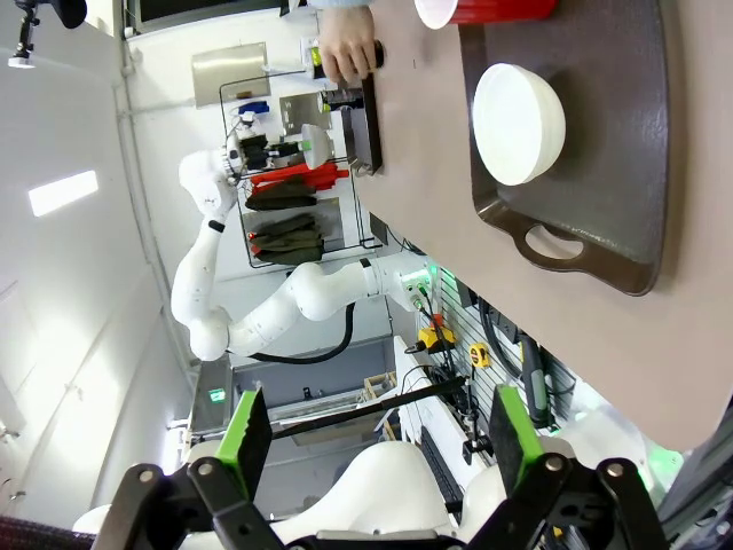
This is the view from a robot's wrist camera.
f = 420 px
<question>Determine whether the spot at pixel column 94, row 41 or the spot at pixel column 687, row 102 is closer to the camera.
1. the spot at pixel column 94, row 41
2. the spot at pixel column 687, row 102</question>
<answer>2</answer>
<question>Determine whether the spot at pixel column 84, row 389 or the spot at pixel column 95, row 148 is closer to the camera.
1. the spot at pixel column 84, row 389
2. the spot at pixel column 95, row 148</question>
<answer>1</answer>
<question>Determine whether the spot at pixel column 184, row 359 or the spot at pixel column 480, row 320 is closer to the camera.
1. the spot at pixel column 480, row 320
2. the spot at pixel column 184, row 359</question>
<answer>1</answer>
